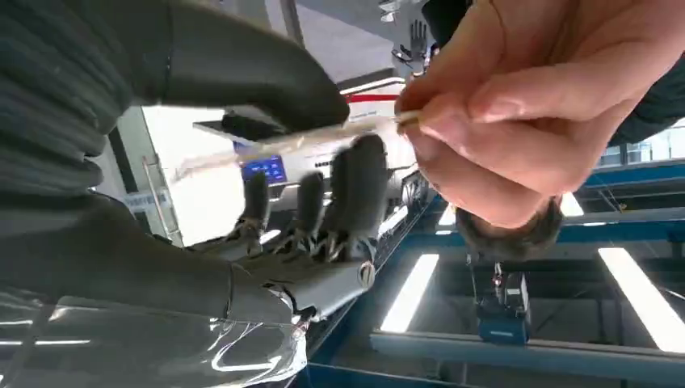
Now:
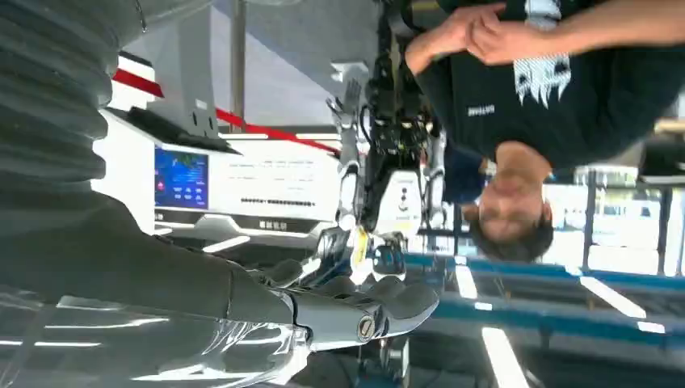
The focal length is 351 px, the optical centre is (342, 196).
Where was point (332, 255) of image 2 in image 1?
[417, 201]
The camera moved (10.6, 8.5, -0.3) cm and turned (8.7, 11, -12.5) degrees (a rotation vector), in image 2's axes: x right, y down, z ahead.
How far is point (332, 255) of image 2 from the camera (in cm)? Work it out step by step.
Match in image 1: (417, 201)
Lens distortion: small
With the camera's turn undone = (417, 201) rotated by (-8.7, -11, 12.5) degrees = (341, 263)
Parallax in x = 341 − 332 = 9 px, too small to triangulate
Estimated depth ≈ 480.1 cm
